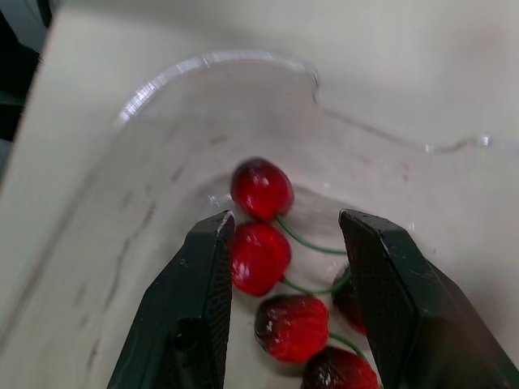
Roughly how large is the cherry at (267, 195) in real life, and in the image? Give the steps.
Real size: about 3.2 cm
Endpoints: (238, 166), (285, 213)
Size in pixels = sqrt((285 - 238)^2 + (213 - 166)^2) = 66 px
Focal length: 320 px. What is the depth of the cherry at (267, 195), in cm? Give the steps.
Depth = focal length * real size / size in pixels = 320 * 3.2 / 66 = 15.5 cm
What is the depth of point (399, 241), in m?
0.072
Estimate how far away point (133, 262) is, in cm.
14.7
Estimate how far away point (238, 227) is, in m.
0.154
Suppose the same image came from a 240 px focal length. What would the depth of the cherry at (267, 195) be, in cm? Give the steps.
Depth = focal length * real size / size in pixels = 240 * 3.2 / 66 = 11.6 cm
